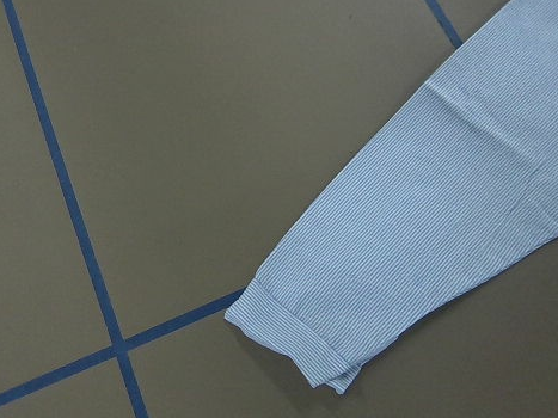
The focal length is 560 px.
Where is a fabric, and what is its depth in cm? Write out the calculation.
Pixel: (498, 157)
Opposite edges: (412, 96), (549, 239)
Apparent size = sqrt((549 - 412)^2 + (239 - 96)^2) = 198 px
Actual size ≈ 17.3 cm
Depth = focal length * actual size / apparent size = 560 * 17.3 / 198 = 48.9 cm
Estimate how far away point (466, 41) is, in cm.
54.4
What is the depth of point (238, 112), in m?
0.538
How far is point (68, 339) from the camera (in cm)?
48.4
